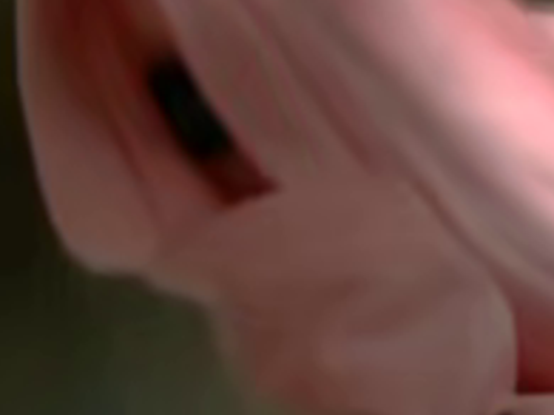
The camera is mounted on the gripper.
The range from the camera to pixel (x=370, y=1) is 173 mm.
Pixel (x=342, y=137) has a depth from the camera of 169 mm.
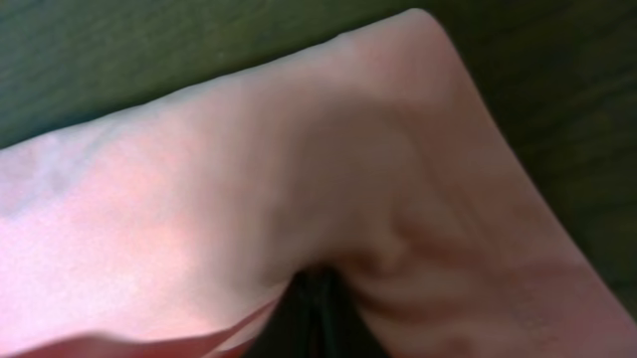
The range from the camera to pixel (x=156, y=288) is 112 mm.
Pixel (x=136, y=109) has a depth from the camera of 117 mm.
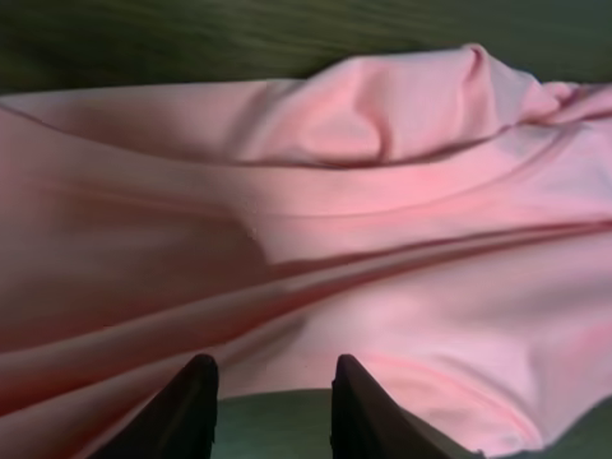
The range from the camera to pixel (x=286, y=109) is 154 mm.
Pixel (x=607, y=394) has a depth from the camera of 216 mm.
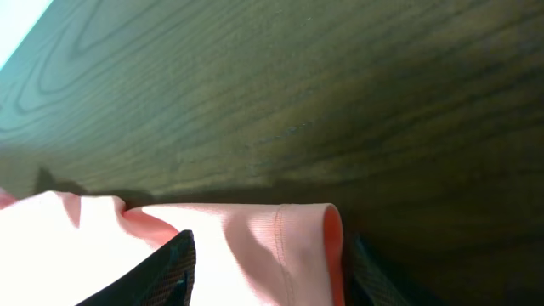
The range from the camera to pixel (x=166, y=147) is 169 mm.
Pixel (x=274, y=19) has a depth from the camera of 130 mm.
